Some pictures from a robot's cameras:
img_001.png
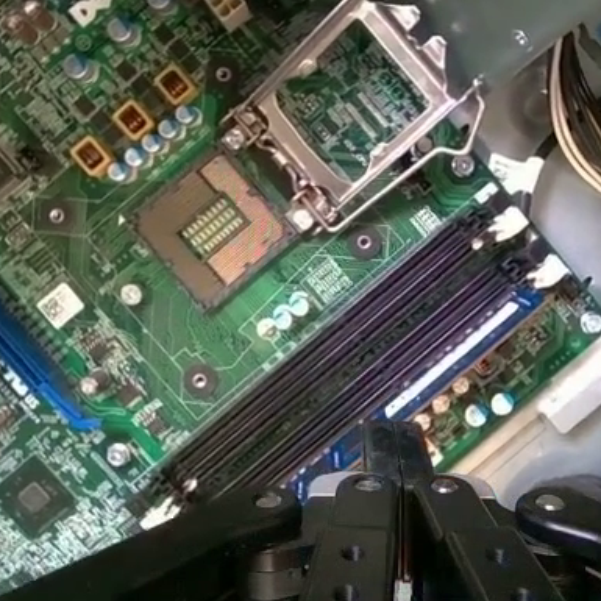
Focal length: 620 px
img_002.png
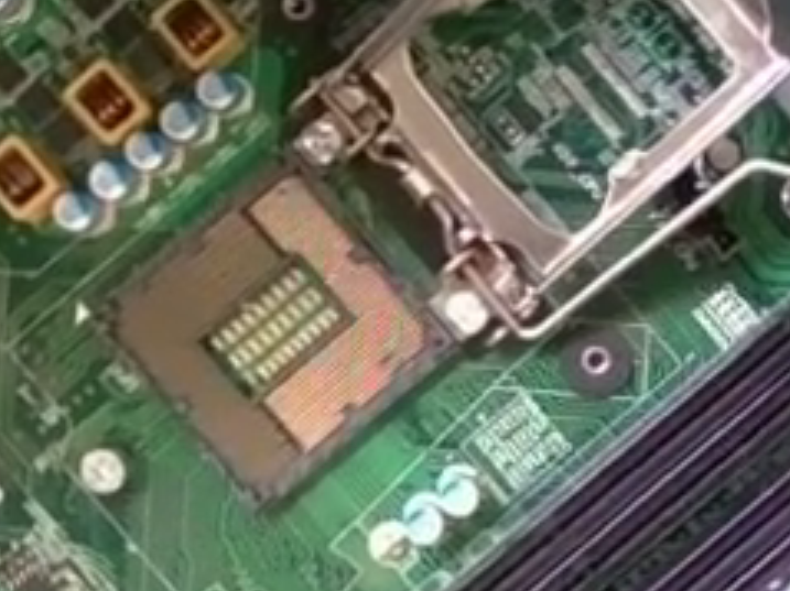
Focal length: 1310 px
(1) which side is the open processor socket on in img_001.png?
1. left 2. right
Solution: 1. left
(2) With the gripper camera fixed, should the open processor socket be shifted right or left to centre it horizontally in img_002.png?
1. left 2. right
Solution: 2. right
